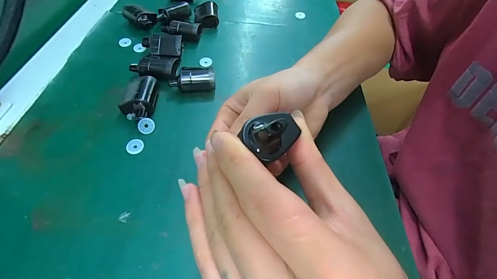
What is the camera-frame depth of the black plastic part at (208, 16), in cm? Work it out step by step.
Edge pixels: (207, 1), (207, 28)
Physical size across the line of sight ≈ 4.4 cm
Apparent size = 28 - 1 = 27 px
Focal length ≈ 260 px
Depth = focal length × physical size / apparent size = 260 × 4.4 / 27 = 42.4 cm
